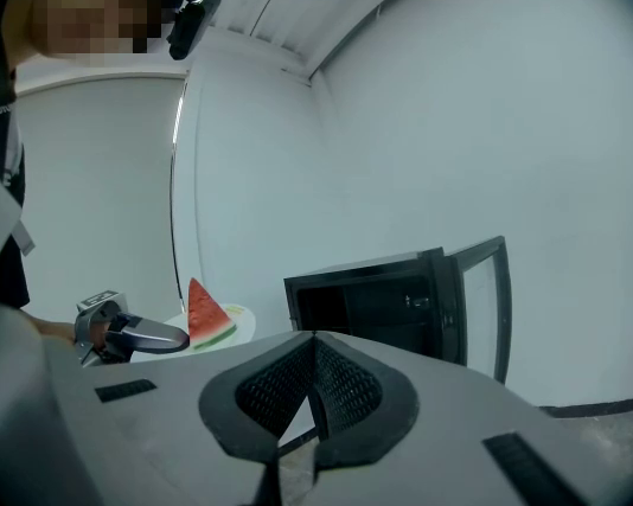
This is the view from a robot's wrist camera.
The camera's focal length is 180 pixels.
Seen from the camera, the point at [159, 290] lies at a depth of 73 centimetres.
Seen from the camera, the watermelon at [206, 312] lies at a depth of 19 centimetres.
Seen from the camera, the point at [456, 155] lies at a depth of 65 centimetres.
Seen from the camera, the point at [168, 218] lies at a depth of 78 centimetres.
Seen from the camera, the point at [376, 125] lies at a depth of 93 centimetres.
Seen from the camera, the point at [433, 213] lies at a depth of 80 centimetres.
